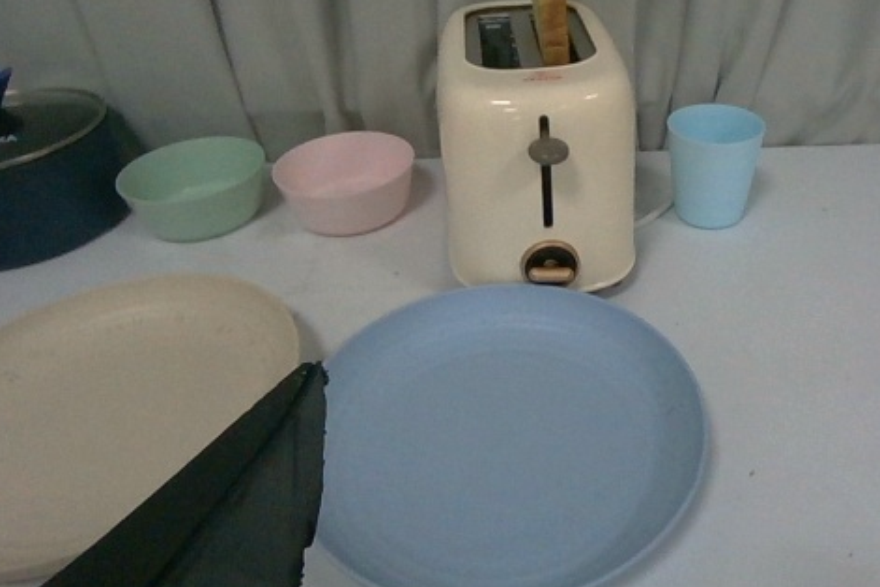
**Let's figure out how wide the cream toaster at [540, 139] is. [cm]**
Approx. 12.7 cm

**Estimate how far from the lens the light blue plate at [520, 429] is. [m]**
Approx. 0.430 m

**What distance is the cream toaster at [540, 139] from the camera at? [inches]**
Approx. 18.0 in

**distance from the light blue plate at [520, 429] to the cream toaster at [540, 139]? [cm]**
Approx. 17.2 cm

